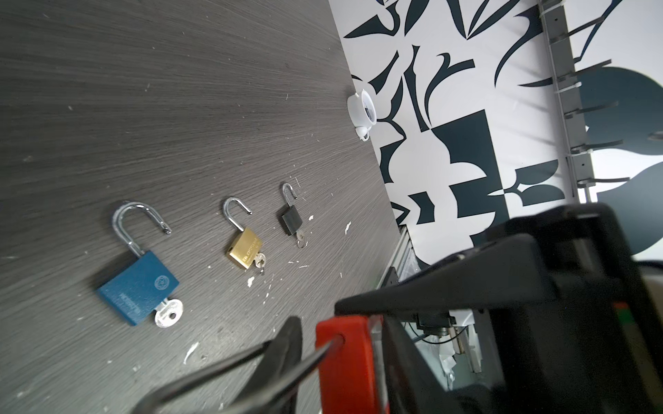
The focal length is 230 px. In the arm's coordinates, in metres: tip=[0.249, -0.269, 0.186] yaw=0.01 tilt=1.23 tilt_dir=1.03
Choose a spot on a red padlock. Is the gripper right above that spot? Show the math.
Red padlock: pixel (344, 361)
Spot straight below the gripper: (337, 331)
Error right in the image ≈ -0.005 m, ignoring height (the point only appears right of the landing spot because of the viewpoint)
Error up in the image ≈ -0.009 m
Image right, in the arm's axes = (cos(yaw), sin(yaw)) = (cos(0.01), sin(0.01)) = (1.000, 0.010)
Image up, in the arm's axes = (-sin(yaw), cos(yaw)) = (-0.010, 1.000)
Move = error right × image right + error up × image up = -0.005 × (1.000, 0.010) + (-0.009) × (-0.010, 1.000) = (-0.005, -0.009) m
New position = tip + move = (0.249, -0.269) + (-0.005, -0.009) = (0.244, -0.278) m
Distance to move = √((-0.005)² + (-0.009)²) = 0.010 m
Lined up (within 0.02 m)? 0.010 < 0.02, so yes
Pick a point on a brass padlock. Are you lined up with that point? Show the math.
Brass padlock: pixel (243, 253)
Spot straight below the gripper: (337, 331)
Error right in the image ≈ 0.059 m, ignoring height (the point only appears left of the landing spot because of the viewpoint)
Error up in the image ≈ 0.066 m
Image right, in the arm's axes = (cos(yaw), sin(yaw)) = (cos(0.01), sin(0.01)) = (1.000, 0.010)
Image up, in the arm's axes = (-sin(yaw), cos(yaw)) = (-0.010, 1.000)
Move = error right × image right + error up × image up = 0.059 × (1.000, 0.010) + 0.066 × (-0.010, 1.000) = (0.058, 0.067) m
New position = tip + move = (0.249, -0.269) + (0.058, 0.067) = (0.307, -0.202) m
Distance to move = √(0.058² + 0.067²) = 0.089 m
Lined up (within 0.02 m)? 0.089 ≥ 0.02, so no
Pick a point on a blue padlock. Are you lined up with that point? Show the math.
Blue padlock: pixel (138, 286)
Spot straight below the gripper: (337, 331)
Error right in the image ≈ -0.023 m
Error up in the image ≈ 0.026 m
Image right, in the arm's axes = (cos(yaw), sin(yaw)) = (cos(0.01), sin(0.01)) = (1.000, 0.010)
Image up, in the arm's axes = (-sin(yaw), cos(yaw)) = (-0.010, 1.000)
Move = error right × image right + error up × image up = -0.023 × (1.000, 0.010) + 0.026 × (-0.010, 1.000) = (-0.023, 0.026) m
New position = tip + move = (0.249, -0.269) + (-0.023, 0.026) = (0.226, -0.243) m
Distance to move = √((-0.023)² + 0.026²) = 0.035 m
Lined up (within 0.02 m)? 0.035 ≥ 0.02, so no
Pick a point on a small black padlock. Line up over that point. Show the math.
Small black padlock: pixel (290, 220)
Spot straight below the gripper: (337, 331)
Error right in the image ≈ 0.120 m, ignoring height (the point only appears left of the landing spot because of the viewpoint)
Error up in the image ≈ 0.122 m
Image right, in the arm's axes = (cos(yaw), sin(yaw)) = (cos(0.01), sin(0.01)) = (1.000, 0.010)
Image up, in the arm's axes = (-sin(yaw), cos(yaw)) = (-0.010, 1.000)
Move = error right × image right + error up × image up = 0.120 × (1.000, 0.010) + 0.122 × (-0.010, 1.000) = (0.119, 0.123) m
New position = tip + move = (0.249, -0.269) + (0.119, 0.123) = (0.368, -0.146) m
Distance to move = √(0.119² + 0.123²) = 0.171 m
Lined up before the move (within 0.02 m)? 0.171 ≥ 0.02, so no
